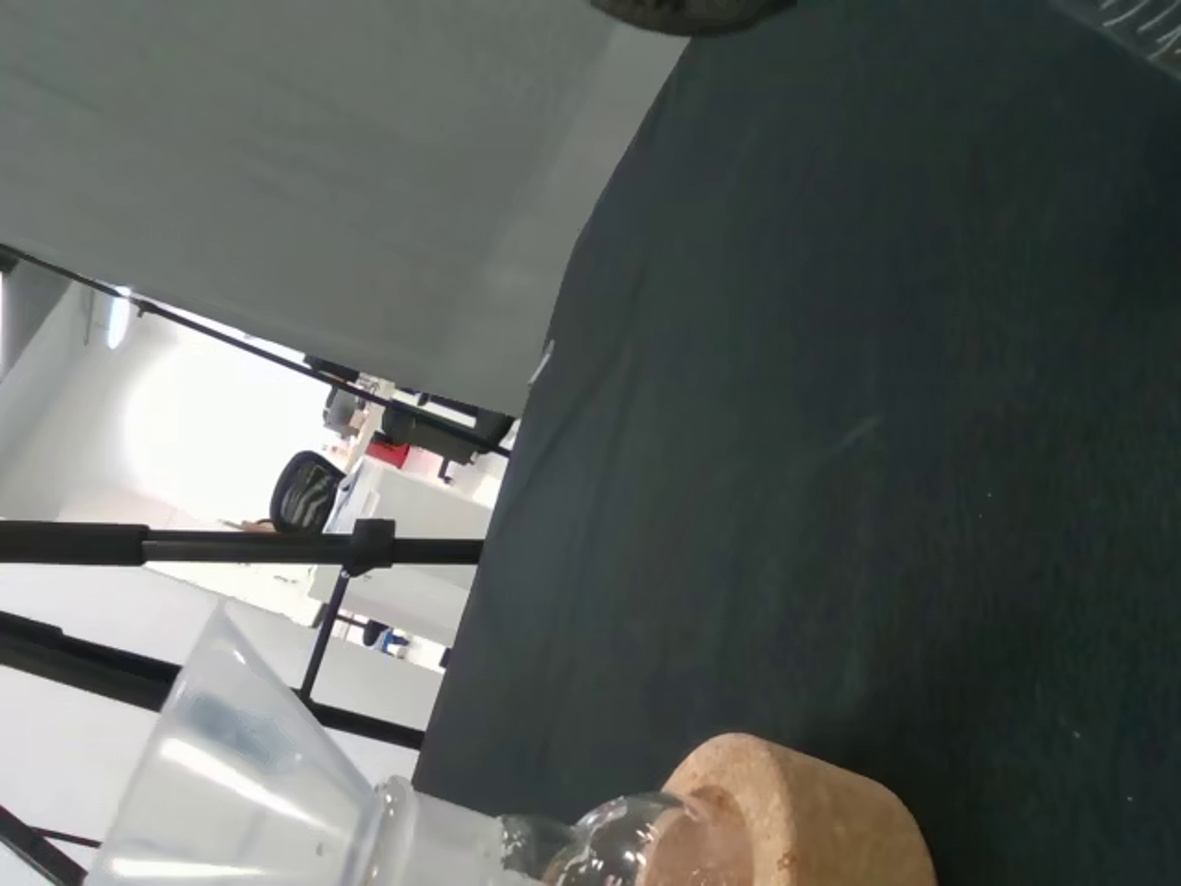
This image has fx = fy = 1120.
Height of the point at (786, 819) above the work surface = 3.0 cm
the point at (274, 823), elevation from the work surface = 10.7 cm
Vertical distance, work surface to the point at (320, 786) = 10.2 cm
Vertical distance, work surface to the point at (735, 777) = 3.1 cm
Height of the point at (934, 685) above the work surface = 0.0 cm
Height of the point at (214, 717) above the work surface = 12.2 cm
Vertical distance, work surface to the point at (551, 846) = 5.9 cm
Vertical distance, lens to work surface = 12.2 cm
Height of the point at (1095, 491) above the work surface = 0.0 cm
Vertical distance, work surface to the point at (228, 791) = 11.6 cm
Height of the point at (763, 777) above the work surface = 3.1 cm
